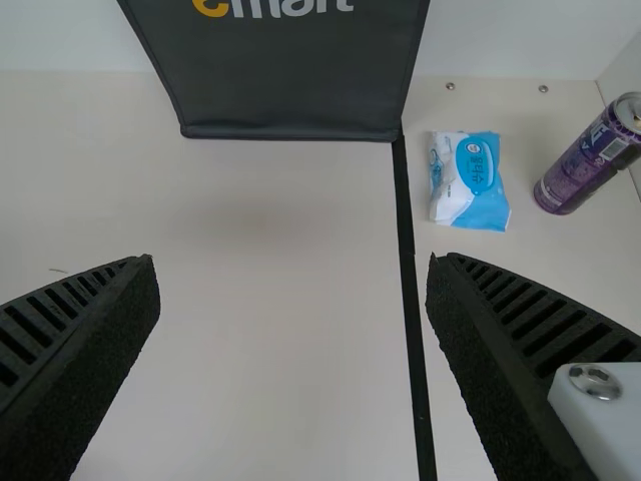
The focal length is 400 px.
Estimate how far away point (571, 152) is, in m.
0.433
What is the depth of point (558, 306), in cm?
8.4
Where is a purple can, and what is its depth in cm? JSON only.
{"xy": [586, 165], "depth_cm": 41.5}
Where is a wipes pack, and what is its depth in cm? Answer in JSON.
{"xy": [468, 180], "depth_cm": 45.3}
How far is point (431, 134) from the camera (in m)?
0.550
